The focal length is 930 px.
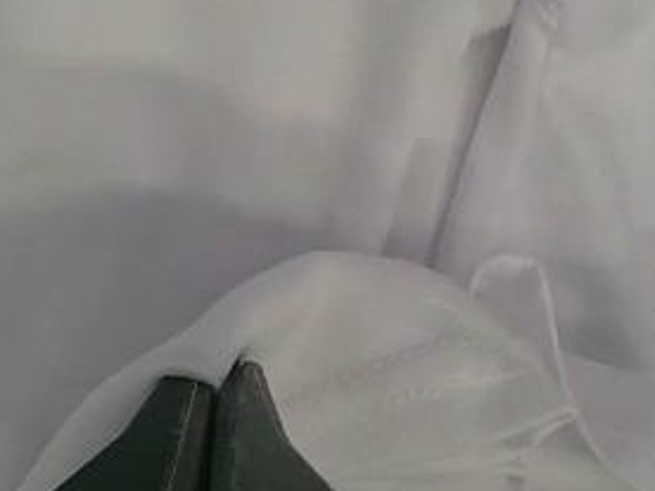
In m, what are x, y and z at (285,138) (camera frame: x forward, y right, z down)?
(0.226, -0.011, -0.026)

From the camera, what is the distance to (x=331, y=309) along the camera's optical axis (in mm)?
169

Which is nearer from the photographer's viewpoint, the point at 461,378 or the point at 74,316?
the point at 461,378

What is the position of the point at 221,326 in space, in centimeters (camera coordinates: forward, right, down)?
(15.3, -1.8, 1.3)

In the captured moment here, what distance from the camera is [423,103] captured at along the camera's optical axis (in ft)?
0.78

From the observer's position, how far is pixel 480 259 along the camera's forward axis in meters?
0.26

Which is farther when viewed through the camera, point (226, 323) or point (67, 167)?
point (67, 167)

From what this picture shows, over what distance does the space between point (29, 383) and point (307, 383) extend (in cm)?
8.2

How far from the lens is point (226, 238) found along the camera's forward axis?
0.23 m

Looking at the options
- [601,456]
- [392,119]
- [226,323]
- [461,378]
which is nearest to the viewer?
[226,323]

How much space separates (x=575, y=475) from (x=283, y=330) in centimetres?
8.8

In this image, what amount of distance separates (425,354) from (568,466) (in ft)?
0.17

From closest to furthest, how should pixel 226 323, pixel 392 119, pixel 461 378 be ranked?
pixel 226 323, pixel 461 378, pixel 392 119

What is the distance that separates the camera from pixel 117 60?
20.1 cm

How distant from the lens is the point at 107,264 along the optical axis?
0.703 ft

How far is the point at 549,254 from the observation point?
271mm

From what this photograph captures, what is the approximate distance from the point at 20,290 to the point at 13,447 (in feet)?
0.13

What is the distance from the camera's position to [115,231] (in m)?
0.21

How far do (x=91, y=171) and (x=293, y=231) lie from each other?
0.175 ft

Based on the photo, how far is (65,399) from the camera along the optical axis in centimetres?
21.9

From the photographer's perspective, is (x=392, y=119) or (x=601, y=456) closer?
(x=601, y=456)

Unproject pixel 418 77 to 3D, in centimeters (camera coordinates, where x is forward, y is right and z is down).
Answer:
(23.5, 2.3, -4.3)

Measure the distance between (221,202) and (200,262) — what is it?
1.5 centimetres
